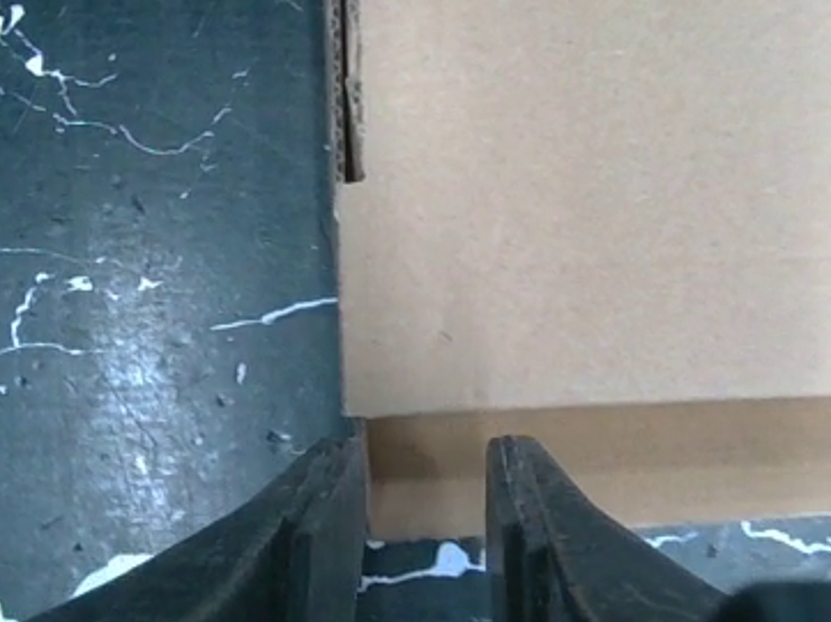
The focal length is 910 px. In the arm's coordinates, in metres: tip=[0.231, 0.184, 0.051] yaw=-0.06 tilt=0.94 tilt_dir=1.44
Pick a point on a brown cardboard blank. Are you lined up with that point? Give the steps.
Brown cardboard blank: at (772, 97)
Where the gripper would land if lowered straight down: (410, 448)
Offset right in the image ≈ 0.063 m
Offset up in the image ≈ 0.063 m
Image right, in the arm's axes = (cos(yaw), sin(yaw)) = (cos(-0.06), sin(-0.06)) = (0.998, -0.060)
Image up, in the arm's axes = (-sin(yaw), cos(yaw)) = (0.060, 0.998)
Move = offset right × image right + offset up × image up = 0.063 × (0.998, -0.060) + 0.063 × (0.060, 0.998) = (0.067, 0.059) m
Goal = tip + move = (0.231, 0.184) + (0.067, 0.059) = (0.298, 0.243) m
Length of the move = √(0.067² + 0.059²) = 0.089 m
Lined up (within 0.02 m)? 0.089 ≥ 0.02, so no
